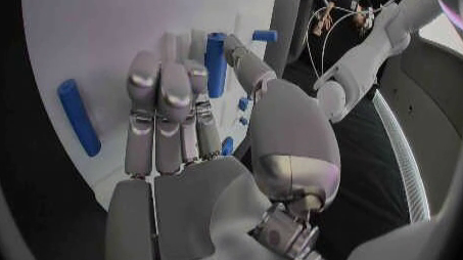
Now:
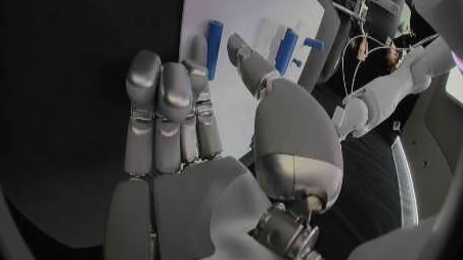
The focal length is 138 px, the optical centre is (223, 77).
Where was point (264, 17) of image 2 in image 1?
[166, 34]
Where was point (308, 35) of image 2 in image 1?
[258, 27]
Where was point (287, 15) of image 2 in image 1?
[213, 14]
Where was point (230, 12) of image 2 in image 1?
[101, 54]
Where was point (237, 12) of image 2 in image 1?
[113, 49]
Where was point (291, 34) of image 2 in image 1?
[215, 42]
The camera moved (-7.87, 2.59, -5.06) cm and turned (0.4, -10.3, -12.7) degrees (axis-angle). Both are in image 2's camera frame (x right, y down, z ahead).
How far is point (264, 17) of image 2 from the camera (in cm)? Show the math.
Same point in image 1: (166, 34)
Lens distortion: too large to triangulate
Depth ≈ 17.8 cm
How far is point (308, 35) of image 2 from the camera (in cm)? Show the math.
Same point in image 1: (258, 27)
Lens distortion: too large to triangulate
Depth ≈ 29.3 cm
